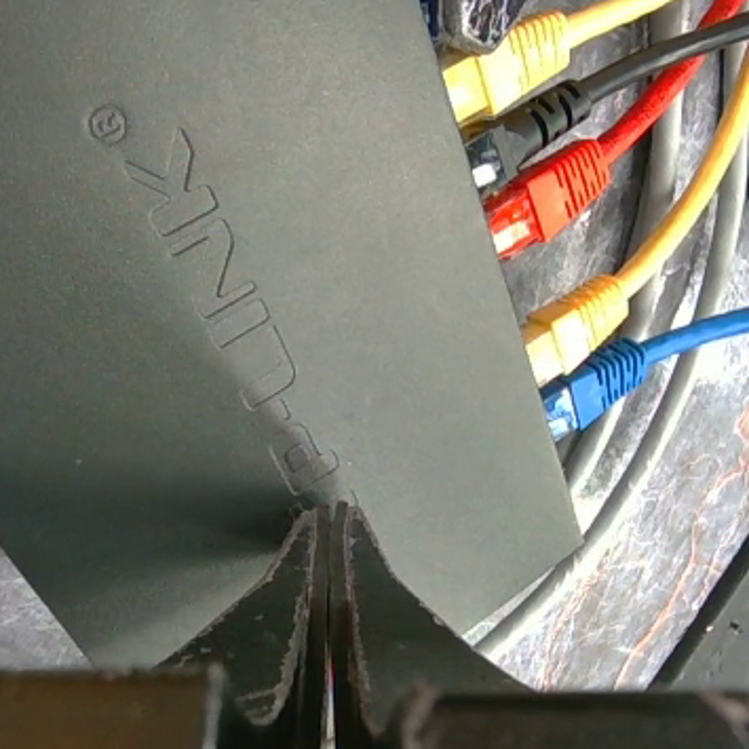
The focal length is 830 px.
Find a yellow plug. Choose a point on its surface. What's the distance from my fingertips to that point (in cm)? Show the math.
Where the fingertips would meet: at (329, 526), depth ≈ 14.9 cm
Yellow plug: at (577, 323), depth ≈ 17.6 cm
Ahead = object depth − fingertip depth = 17.6 − 14.9 = 2.7 cm
Right of the fingertips ≈ 5.3 cm
Down from the fingertips ≈ -4.0 cm
Straight-line distance = √(ahead² + right² + down²) = √(2.7² + 5.3² + (-4.0)²) = 7.2 cm
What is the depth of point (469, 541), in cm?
17.1
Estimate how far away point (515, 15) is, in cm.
14.0
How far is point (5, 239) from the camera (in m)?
0.114
